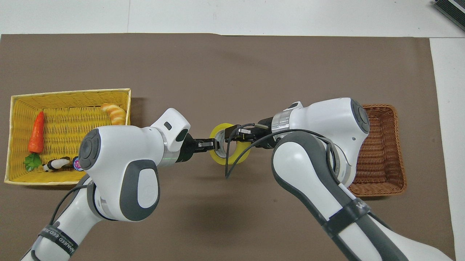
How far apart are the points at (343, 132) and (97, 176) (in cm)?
43.4
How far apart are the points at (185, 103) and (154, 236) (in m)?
0.465
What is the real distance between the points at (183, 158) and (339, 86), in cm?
63.7
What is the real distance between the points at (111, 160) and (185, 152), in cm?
18.1
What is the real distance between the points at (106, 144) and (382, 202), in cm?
87.6
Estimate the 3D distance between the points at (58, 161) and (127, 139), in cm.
54.7
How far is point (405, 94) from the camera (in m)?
0.899
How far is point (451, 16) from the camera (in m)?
0.936
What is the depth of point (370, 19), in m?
0.953
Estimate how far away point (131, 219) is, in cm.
44.4
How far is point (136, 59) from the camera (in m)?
0.916
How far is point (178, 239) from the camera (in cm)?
82.5
